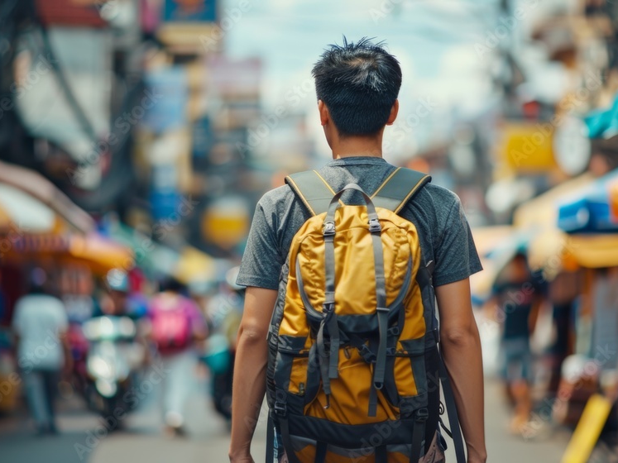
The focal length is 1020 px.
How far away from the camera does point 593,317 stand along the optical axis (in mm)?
10802

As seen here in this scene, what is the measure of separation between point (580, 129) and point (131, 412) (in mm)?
8568

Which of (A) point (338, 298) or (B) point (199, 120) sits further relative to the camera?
(B) point (199, 120)

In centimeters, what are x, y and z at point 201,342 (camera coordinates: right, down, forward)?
(-172, 178, 1625)

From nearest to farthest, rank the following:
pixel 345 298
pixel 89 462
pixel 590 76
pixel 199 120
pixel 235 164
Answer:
pixel 345 298 → pixel 89 462 → pixel 590 76 → pixel 199 120 → pixel 235 164

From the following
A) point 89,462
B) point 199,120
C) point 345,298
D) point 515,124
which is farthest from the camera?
point 199,120

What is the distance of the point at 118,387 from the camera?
13019 mm

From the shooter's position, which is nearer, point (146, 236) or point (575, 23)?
point (575, 23)

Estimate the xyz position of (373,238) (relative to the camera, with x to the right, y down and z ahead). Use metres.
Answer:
(0.18, 0.02, 2.80)

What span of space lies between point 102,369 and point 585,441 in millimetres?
6831

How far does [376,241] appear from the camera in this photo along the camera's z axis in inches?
110

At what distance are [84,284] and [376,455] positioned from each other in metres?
21.8

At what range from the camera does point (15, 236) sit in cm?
1397

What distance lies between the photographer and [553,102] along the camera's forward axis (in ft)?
80.6

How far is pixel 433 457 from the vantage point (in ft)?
9.78

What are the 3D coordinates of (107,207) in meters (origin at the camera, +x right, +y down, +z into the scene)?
(-5.23, -0.61, 26.44)

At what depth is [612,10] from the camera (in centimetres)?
1204

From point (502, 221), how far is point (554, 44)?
217 inches

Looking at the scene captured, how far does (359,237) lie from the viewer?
2.82 m

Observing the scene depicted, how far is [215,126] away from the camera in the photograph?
5459cm

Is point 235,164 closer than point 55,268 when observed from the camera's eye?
No

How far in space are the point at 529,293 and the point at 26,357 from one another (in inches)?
252

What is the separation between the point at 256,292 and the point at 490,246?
54.3 ft
